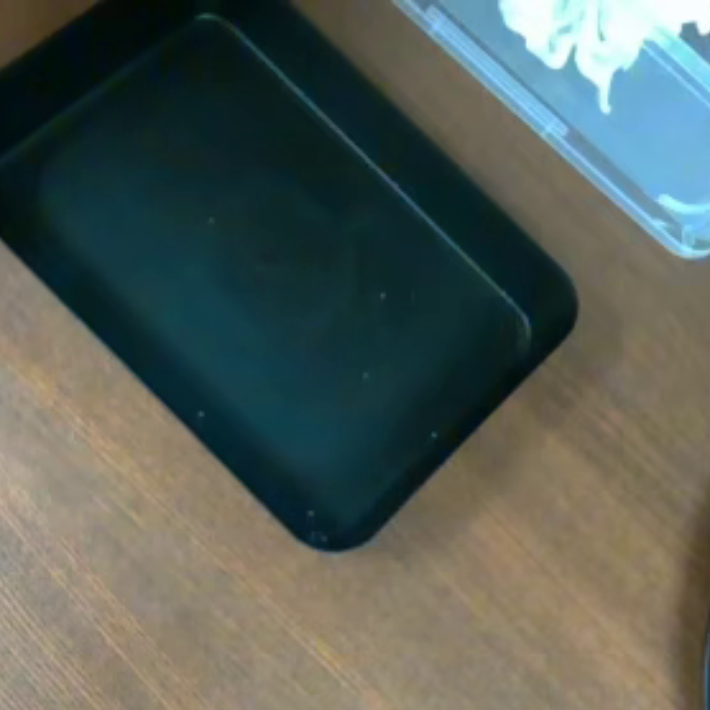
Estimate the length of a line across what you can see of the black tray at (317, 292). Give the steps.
Real size: about 19.6 cm
Edges: (122, 358), (382, 98)
Size in pixels = sqrt((382 - 122)^2 + (358 - 98)^2) = 368 px
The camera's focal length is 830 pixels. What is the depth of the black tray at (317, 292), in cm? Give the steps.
Depth = focal length * real size / size in pixels = 830 * 19.6 / 368 = 44.2 cm
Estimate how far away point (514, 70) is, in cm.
46.9
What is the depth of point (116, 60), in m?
0.425
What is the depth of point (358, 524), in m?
0.407
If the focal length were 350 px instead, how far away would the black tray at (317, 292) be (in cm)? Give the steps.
Depth = focal length * real size / size in pixels = 350 * 19.6 / 368 = 18.6 cm
